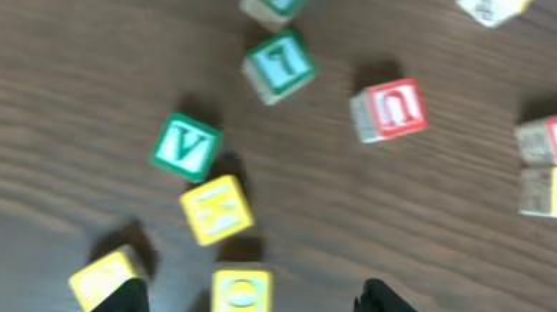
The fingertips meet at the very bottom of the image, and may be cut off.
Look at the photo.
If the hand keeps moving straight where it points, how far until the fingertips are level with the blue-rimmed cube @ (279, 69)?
18.4 cm
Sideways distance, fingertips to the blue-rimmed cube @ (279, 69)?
right 1.7 cm
